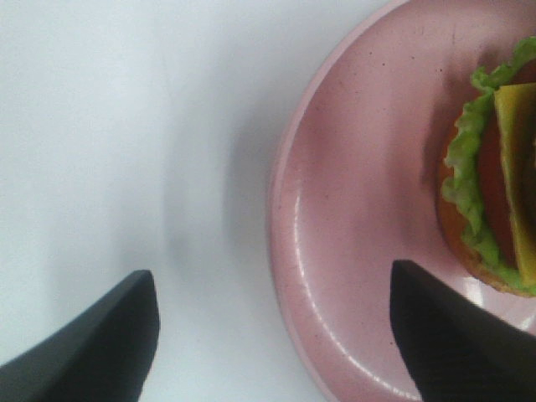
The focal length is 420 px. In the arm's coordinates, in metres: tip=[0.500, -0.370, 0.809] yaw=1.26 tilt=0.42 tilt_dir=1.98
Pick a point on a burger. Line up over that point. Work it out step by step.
Burger: pixel (494, 193)
Spot straight below the gripper: (217, 245)
Gap right in the image ≈ 0.101 m
Gap up in the image ≈ 0.025 m
Image right, in the arm's axes = (cos(yaw), sin(yaw)) = (cos(1.26), sin(1.26)) = (0.306, 0.952)
Image up, in the arm's axes = (-sin(yaw), cos(yaw)) = (-0.952, 0.306)
Move = gap right * image right + gap up * image up = 0.101 * (0.306, 0.952) + 0.025 * (-0.952, 0.306) = (0.007, 0.104) m
New position = tip + move = (0.500, -0.370) + (0.007, 0.104) = (0.507, -0.266) m
Length of the move = sqrt(0.007^2 + 0.104^2) = 0.104 m
Lined up before moving (within 0.02 m)? 0.104 >= 0.02, so no
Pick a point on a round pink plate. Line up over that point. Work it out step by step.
Round pink plate: pixel (360, 210)
Spot straight below the gripper: (217, 245)
Gap right in the image ≈ 0.066 m
Gap up in the image ≈ 0.014 m
Image right, in the arm's axes = (cos(yaw), sin(yaw)) = (cos(1.26), sin(1.26)) = (0.306, 0.952)
Image up, in the arm's axes = (-sin(yaw), cos(yaw)) = (-0.952, 0.306)
Move = gap right * image right + gap up * image up = 0.066 * (0.306, 0.952) + 0.014 * (-0.952, 0.306) = (0.007, 0.067) m
New position = tip + move = (0.500, -0.370) + (0.007, 0.067) = (0.507, -0.303) m
Length of the move = sqrt(0.007^2 + 0.067^2) = 0.067 m
Lined up before moving (within 0.02 m)? 0.067 >= 0.02, so no
